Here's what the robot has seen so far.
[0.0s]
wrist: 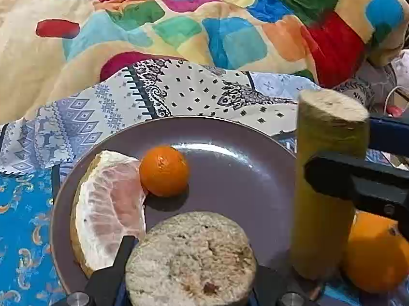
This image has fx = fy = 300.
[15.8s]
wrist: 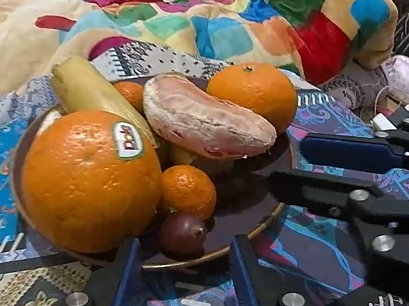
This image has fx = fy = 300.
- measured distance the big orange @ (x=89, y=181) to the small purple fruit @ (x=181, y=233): 0.048 m.
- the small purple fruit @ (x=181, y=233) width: 0.022 m.
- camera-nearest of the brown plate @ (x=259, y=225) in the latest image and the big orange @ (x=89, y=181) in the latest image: The big orange.
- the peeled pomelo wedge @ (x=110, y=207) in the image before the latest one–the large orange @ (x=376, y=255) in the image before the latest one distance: 0.179 m.
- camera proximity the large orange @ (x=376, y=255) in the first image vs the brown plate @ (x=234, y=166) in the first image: The large orange.
